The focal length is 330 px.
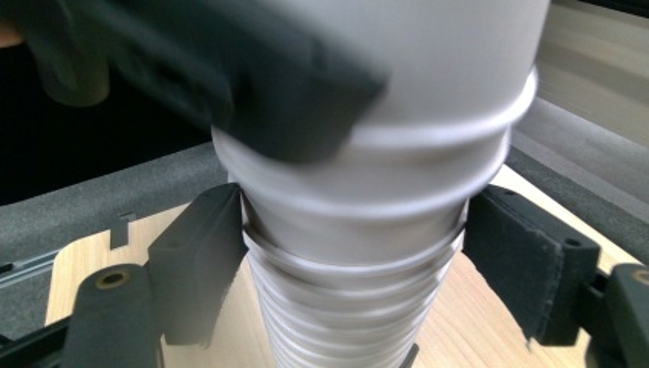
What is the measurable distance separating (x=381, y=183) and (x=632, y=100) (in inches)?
59.99

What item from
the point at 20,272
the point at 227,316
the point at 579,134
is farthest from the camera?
the point at 579,134

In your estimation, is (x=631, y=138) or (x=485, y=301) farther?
(x=631, y=138)

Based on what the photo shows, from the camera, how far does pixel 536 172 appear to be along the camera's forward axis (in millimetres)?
1368

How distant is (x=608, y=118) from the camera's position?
3.952 feet

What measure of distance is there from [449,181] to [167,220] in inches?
17.25

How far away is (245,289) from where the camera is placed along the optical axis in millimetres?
361

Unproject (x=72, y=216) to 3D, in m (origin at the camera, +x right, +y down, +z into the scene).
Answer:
(-1.016, 0.130, 1.336)

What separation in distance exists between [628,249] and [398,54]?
4.727 feet

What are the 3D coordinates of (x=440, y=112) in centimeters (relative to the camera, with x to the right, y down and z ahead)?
(2.0, -1.2, 5.6)

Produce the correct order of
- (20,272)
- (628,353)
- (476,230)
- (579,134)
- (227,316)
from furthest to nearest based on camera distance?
(579,134)
(20,272)
(227,316)
(476,230)
(628,353)

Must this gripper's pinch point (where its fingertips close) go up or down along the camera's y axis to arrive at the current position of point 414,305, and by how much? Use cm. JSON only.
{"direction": "down", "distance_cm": 2.8}

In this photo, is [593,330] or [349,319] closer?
[593,330]

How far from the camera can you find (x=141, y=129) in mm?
1185

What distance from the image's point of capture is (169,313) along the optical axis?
6.9cm

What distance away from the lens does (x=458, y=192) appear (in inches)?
2.82

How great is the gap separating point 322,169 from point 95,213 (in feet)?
5.155

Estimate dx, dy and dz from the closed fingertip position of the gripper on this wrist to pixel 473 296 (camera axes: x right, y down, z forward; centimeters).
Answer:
(14.7, 10.8, 23.1)

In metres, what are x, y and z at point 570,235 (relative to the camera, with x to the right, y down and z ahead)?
(0.053, 0.011, 0.070)

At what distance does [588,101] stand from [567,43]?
0.764ft

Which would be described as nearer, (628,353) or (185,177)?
(628,353)

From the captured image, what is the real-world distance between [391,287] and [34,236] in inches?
65.07

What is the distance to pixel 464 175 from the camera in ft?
0.227

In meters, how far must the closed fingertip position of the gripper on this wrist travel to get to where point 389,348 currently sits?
0.061

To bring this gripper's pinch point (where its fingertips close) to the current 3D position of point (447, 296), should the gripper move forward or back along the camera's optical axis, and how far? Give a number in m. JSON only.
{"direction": "forward", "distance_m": 0.232}

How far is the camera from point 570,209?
1.205m

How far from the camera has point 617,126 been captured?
3.895 feet
